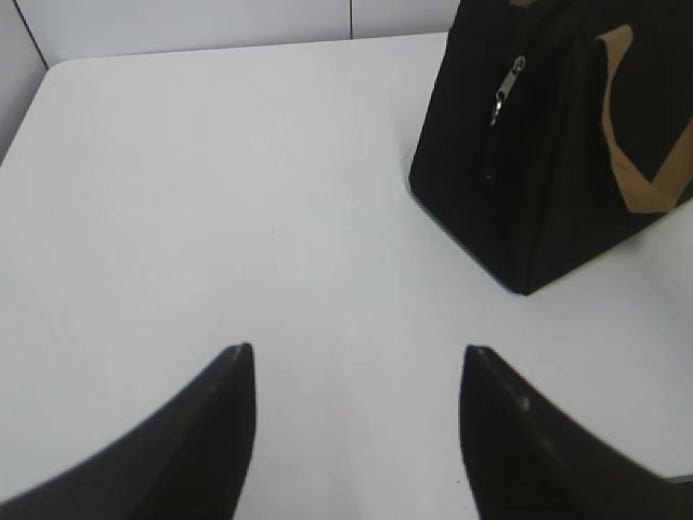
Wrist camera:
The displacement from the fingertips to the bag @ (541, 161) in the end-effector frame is 119 mm to the right, 3 mm up and 236 mm forward.
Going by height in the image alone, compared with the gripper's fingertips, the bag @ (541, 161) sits higher.
